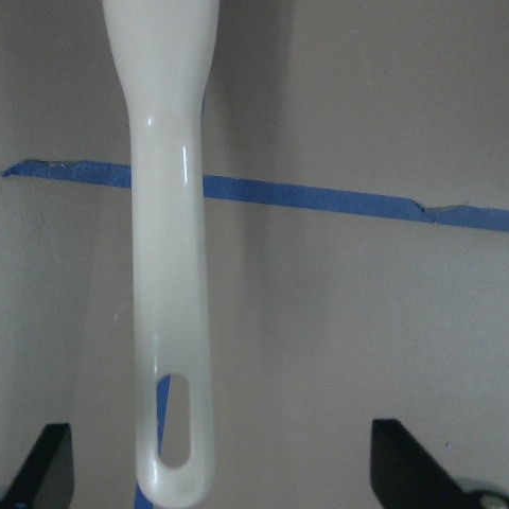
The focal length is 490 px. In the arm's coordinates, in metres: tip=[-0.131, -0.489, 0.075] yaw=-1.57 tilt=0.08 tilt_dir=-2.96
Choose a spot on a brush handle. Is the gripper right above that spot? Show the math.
Brush handle: pixel (162, 39)
Going straight down, the gripper lands at: (219, 435)
Offset right in the image: about -0.016 m
Offset up in the image: about 0.126 m
Image right, in the arm's axes = (cos(yaw), sin(yaw)) = (cos(-1.57), sin(-1.57)) = (0.001, -1.000)
Image up, in the arm's axes = (-sin(yaw), cos(yaw)) = (1.000, 0.001)
Move = offset right * image right + offset up * image up = -0.016 * (0.001, -1.000) + 0.126 * (1.000, 0.001) = (0.126, 0.016) m
Goal = tip + move = (-0.131, -0.489) + (0.126, 0.016) = (-0.005, -0.473) m
Distance to move = sqrt(0.126^2 + 0.016^2) = 0.127 m
Lined up (within 0.02 m)? 0.127 >= 0.02, so no
